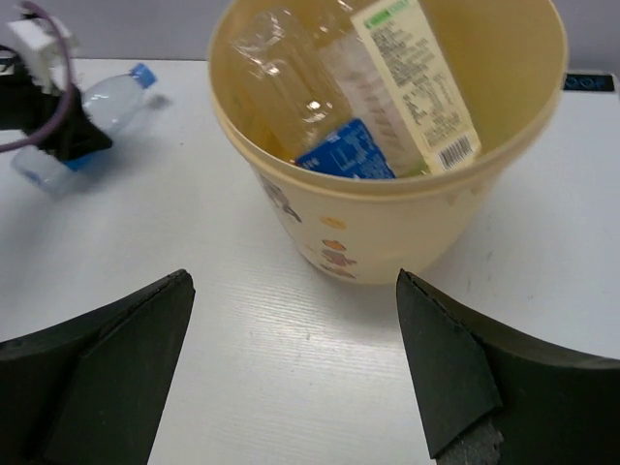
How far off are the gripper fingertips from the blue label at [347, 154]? 6.2 inches
